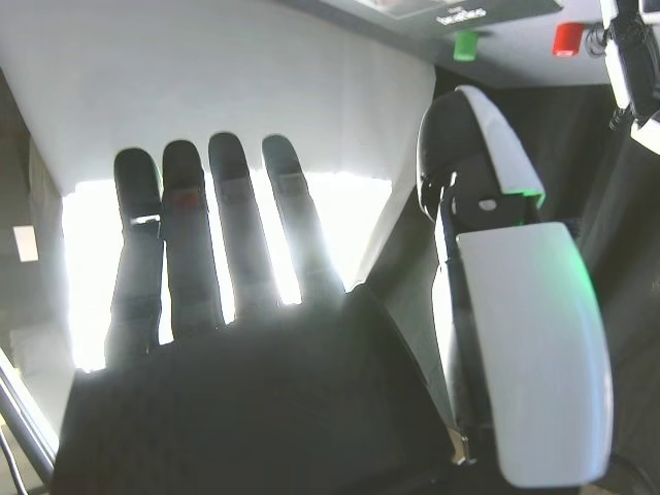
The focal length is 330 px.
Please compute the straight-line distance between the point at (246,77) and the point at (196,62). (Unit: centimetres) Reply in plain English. The distance separating the point at (246,77) and the point at (196,62) is roughly 6.0 cm.
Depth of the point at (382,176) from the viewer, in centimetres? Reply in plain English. From the viewpoint of this photo, the point at (382,176) is 55.9 cm away.
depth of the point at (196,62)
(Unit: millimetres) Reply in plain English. In this image, the depth of the point at (196,62) is roughly 352 mm.
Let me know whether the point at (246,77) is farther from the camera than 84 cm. No.
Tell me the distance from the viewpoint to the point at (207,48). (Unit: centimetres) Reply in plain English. The point at (207,48) has a depth from the camera of 35.5 cm.
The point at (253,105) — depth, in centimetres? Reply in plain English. The depth of the point at (253,105) is 40.2 cm.
